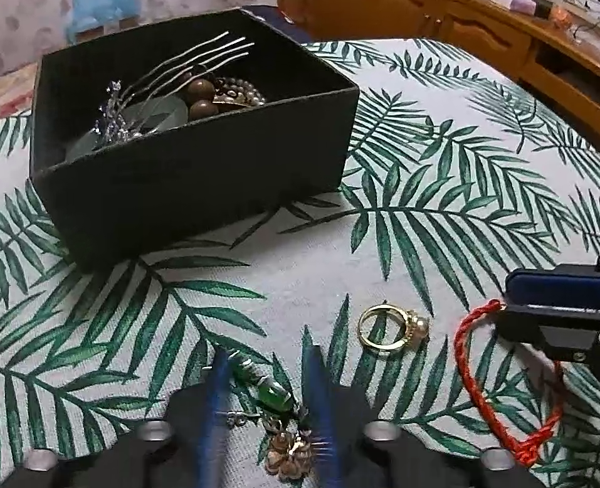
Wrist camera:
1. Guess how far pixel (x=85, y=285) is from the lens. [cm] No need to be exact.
Close to 14 cm.
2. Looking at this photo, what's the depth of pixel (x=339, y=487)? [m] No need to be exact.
It's roughly 0.07 m from the lens.
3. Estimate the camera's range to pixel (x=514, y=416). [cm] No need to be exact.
12 cm from the camera.
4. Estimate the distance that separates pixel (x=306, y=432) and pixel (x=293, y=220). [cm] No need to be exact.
About 9 cm, straight-line.
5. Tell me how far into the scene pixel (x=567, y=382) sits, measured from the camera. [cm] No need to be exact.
Close to 13 cm.
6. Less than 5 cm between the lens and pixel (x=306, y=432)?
No
